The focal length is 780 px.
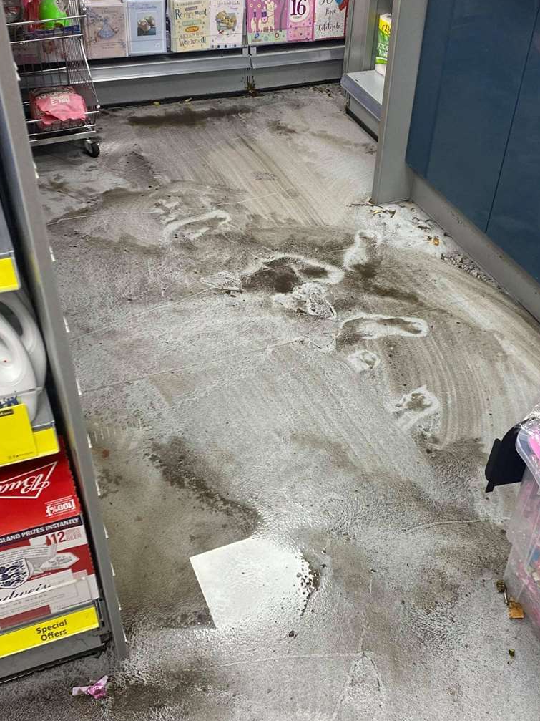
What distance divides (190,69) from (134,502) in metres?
3.05

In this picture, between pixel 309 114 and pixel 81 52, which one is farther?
pixel 309 114

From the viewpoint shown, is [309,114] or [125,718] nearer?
[125,718]

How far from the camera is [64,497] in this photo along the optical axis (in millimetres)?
1537

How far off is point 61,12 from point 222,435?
224 centimetres

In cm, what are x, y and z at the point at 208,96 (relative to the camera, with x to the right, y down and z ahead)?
(-36, -157, 476)

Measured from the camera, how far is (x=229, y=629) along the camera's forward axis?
198 cm

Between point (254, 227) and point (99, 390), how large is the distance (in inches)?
48.2

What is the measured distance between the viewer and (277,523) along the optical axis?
88.9 inches

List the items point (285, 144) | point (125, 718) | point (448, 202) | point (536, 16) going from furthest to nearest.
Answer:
point (285, 144) → point (448, 202) → point (536, 16) → point (125, 718)

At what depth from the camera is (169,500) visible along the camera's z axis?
2322mm

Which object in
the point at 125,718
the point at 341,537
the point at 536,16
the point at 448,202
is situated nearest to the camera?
the point at 125,718

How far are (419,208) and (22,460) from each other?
2.72 metres

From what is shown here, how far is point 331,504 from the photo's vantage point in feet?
7.59

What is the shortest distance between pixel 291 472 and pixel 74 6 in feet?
8.36

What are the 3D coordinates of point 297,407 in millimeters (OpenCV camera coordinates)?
(93, 159, 2654)

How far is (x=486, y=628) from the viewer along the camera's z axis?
1981mm

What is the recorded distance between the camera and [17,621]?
5.54 ft

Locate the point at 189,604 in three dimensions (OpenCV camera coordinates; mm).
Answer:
(-210, 641, 2037)

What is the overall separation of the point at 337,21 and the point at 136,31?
1.21m

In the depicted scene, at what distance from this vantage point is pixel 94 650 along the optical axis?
1.91m

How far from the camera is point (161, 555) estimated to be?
217 centimetres

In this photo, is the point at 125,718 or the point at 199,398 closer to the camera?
the point at 125,718
